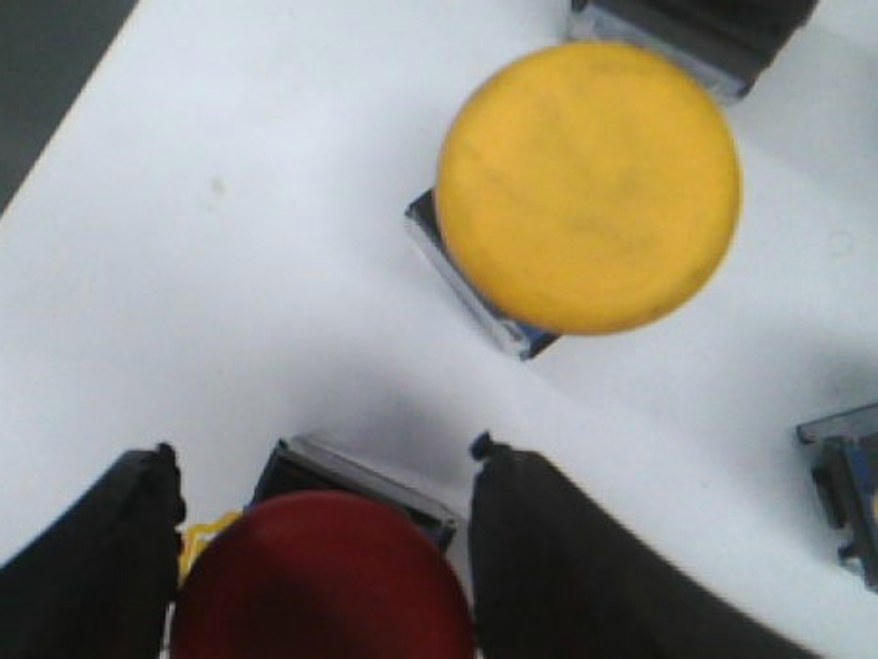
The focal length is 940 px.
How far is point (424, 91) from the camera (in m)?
0.197
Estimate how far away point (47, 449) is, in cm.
19.5
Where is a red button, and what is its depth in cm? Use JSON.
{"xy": [324, 642], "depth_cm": 11.3}
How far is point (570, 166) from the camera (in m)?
0.119
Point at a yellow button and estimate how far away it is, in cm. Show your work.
Pixel: (592, 187)
Endpoints: (496, 76), (671, 313)
Span in pixels = √((671 − 496)² + (313 − 76)²) = 295 px
True span ≈ 3.7 cm
Depth = focal length × true span / span in pixels = 940 × 3.7 / 295 = 11.8 cm
